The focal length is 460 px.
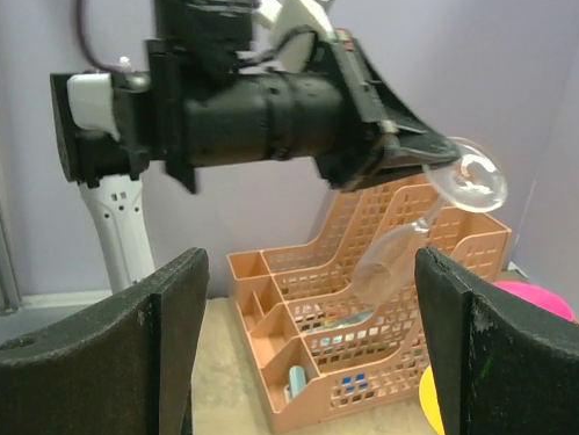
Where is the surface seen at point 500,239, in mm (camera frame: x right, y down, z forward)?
(278, 29, 584)

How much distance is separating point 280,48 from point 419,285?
9.62 inches

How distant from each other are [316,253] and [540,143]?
1.716ft

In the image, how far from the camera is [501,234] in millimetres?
581

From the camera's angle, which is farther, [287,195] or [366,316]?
[287,195]

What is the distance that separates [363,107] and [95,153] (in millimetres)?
345

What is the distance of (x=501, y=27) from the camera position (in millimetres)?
787

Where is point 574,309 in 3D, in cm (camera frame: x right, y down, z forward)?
(56.9, 18.3, 87.4)

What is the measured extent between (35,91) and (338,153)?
59.4 centimetres

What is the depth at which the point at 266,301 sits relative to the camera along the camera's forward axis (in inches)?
31.19

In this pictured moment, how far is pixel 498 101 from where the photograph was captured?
85.4 cm

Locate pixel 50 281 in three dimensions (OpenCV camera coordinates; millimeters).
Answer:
(-436, 116, 855)

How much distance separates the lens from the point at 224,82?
0.261 metres

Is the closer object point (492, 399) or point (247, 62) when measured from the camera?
point (492, 399)

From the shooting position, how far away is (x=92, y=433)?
75 mm

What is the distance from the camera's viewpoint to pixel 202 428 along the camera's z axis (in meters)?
0.625

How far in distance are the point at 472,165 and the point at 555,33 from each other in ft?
2.177

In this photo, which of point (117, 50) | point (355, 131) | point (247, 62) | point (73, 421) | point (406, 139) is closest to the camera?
point (73, 421)

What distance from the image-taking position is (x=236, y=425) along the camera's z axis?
2.067ft

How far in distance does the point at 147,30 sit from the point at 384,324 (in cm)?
58.0

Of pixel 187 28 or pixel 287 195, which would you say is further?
pixel 287 195

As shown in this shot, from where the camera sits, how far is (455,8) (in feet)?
2.491

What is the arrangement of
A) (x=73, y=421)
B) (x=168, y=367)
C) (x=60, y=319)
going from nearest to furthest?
(x=73, y=421) < (x=168, y=367) < (x=60, y=319)
